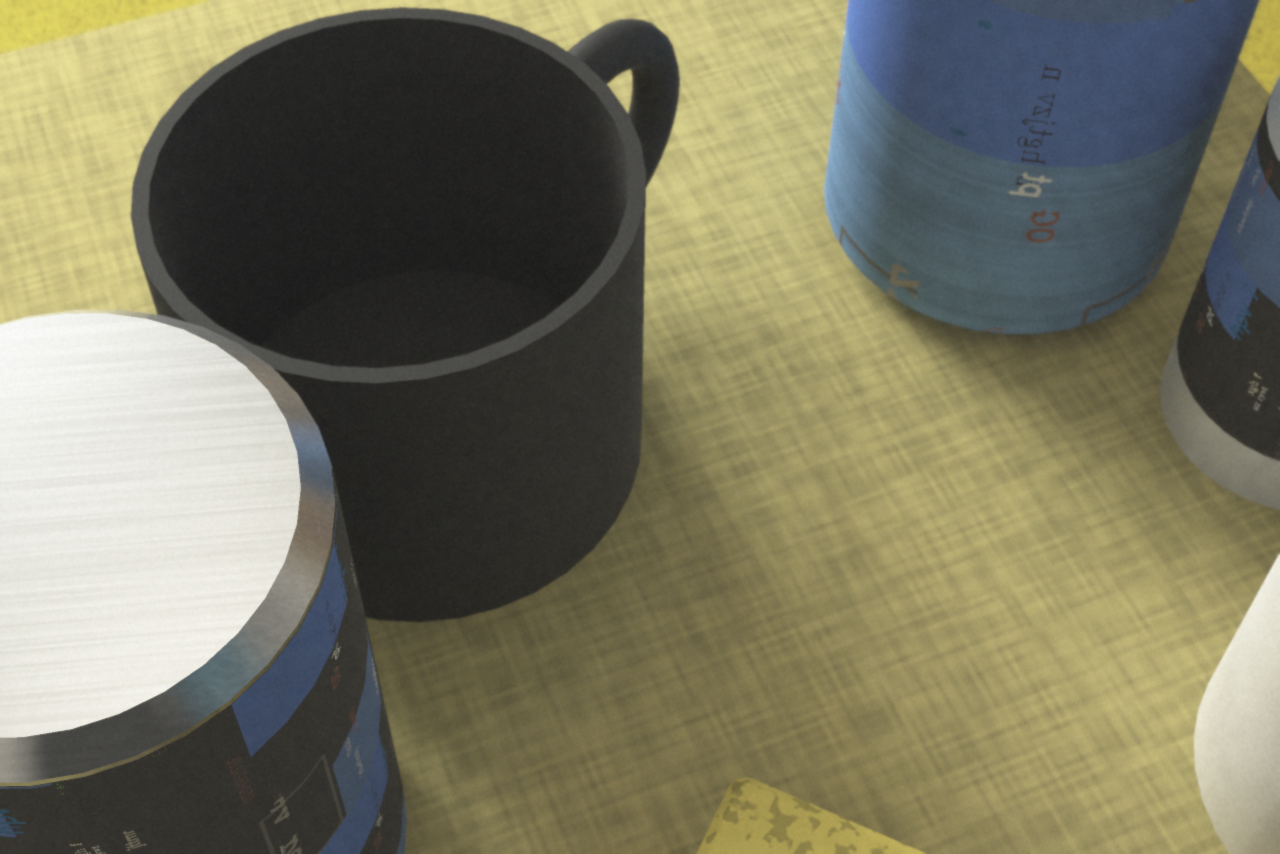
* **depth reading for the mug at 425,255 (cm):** 39.9
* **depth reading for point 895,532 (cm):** 36.9
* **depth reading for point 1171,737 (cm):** 34.3
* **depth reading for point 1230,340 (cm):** 35.1
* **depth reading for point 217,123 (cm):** 34.1
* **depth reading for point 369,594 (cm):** 34.8
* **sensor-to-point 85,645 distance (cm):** 22.7
